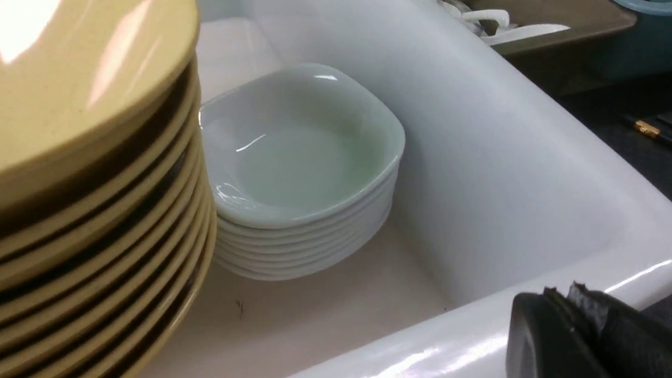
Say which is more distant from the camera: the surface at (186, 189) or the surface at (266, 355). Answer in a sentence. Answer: My answer is the surface at (266, 355).
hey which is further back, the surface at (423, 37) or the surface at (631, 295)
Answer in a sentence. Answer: It would be the surface at (423, 37).
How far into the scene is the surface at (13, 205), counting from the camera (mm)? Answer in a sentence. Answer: It's about 152 millimeters away.
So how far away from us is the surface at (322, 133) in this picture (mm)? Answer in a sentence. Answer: It's roughly 363 millimeters from the lens.
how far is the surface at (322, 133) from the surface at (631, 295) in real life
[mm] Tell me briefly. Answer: Roughly 219 millimeters.
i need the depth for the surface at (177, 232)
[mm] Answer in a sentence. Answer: That's 221 millimeters.
